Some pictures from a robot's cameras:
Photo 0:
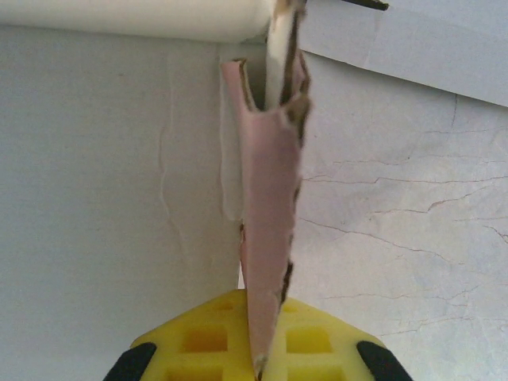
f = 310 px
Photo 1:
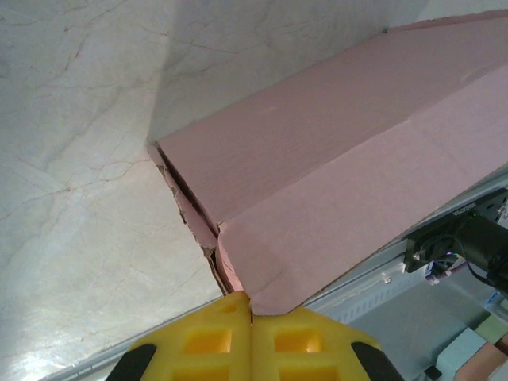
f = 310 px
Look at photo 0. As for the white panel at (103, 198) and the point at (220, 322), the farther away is the white panel at (103, 198).
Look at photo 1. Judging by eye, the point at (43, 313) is 22.0 centimeters from the camera.
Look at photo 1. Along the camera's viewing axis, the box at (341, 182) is 10.1 centimeters out.
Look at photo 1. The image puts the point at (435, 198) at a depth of 9.6 centimeters.
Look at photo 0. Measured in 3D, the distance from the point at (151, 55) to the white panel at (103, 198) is 6.5 centimeters.
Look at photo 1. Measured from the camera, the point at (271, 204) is 10.0 centimeters away.
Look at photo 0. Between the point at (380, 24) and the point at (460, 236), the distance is 11.9 centimeters.
